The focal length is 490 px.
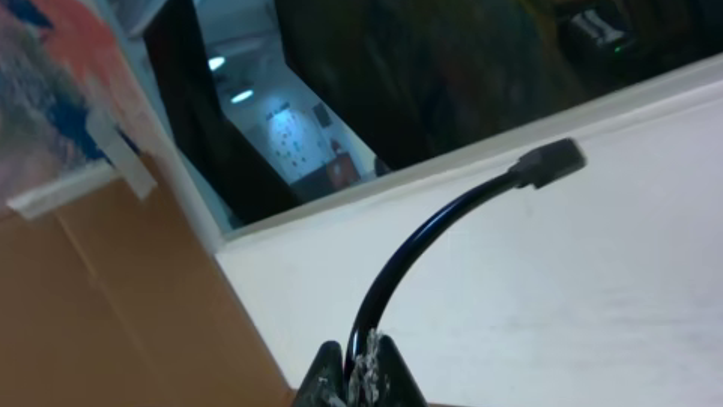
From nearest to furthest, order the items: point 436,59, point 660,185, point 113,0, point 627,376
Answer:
point 660,185 < point 627,376 < point 113,0 < point 436,59

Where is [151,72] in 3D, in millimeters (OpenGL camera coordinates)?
(-463, 287, -1056)

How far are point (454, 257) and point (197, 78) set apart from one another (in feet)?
2.10

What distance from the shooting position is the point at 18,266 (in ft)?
2.67

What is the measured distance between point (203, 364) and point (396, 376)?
3.363 feet

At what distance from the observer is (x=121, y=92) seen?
3.278 ft

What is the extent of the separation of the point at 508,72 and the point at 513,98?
11.8cm

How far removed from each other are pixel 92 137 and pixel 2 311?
356 millimetres

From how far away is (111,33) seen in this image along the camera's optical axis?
1016mm

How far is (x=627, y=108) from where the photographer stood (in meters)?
0.47

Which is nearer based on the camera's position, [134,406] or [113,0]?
[134,406]

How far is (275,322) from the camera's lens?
102.5cm

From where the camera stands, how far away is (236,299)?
3.527 ft

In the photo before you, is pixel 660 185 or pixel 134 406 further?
pixel 134 406

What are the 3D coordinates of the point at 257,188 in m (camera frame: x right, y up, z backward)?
(-0.217, 0.031, -1.016)

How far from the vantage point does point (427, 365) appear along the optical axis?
0.78 metres

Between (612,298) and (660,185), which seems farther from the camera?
(612,298)

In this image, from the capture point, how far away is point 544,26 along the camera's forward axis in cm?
225.2

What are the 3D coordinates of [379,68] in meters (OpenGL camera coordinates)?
(0.057, 0.437, -1.584)

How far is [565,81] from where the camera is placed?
224.1 cm

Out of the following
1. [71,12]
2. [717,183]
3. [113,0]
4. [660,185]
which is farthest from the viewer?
[113,0]

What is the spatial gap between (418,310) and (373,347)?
67.5cm

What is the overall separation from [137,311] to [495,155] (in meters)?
0.74
